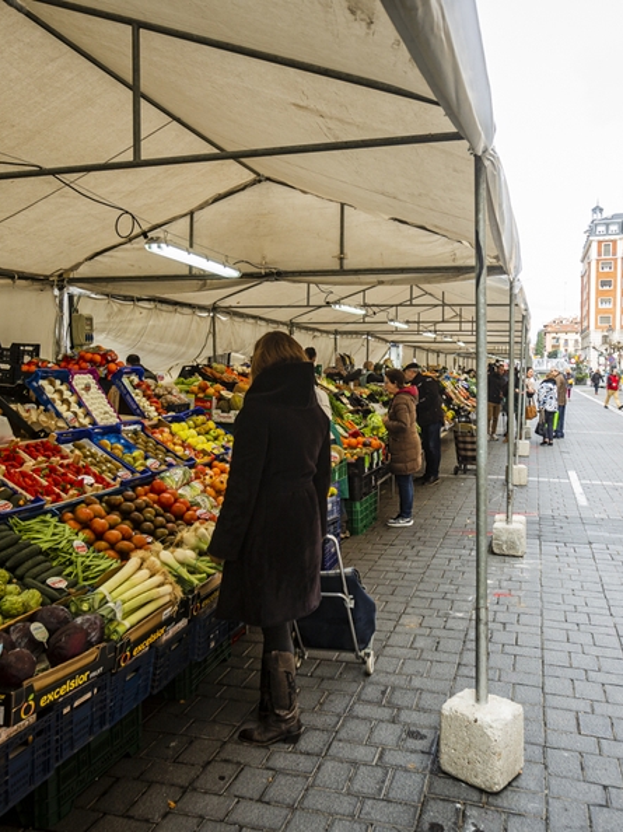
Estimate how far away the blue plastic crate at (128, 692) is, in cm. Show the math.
Opposite edges: (151, 648), (110, 725)
Physical size ≈ 44.7 cm
Size in pixels = √((151 - 110)² + (725 - 648)²) = 87 px
Focal length ≈ 640 px
Depth = focal length × physical size / size in pixels = 640 × 44.7 / 87 = 328.8 cm
